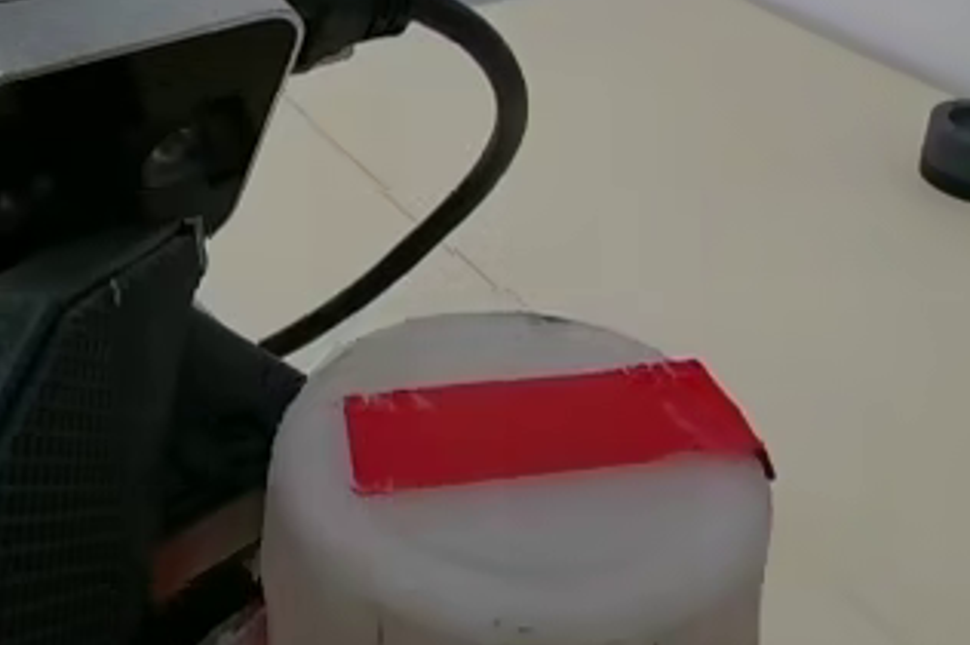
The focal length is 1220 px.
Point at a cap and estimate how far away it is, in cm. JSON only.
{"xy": [523, 554], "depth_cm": 8.2}
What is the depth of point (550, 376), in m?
0.098
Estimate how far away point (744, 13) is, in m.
0.864
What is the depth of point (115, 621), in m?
0.079
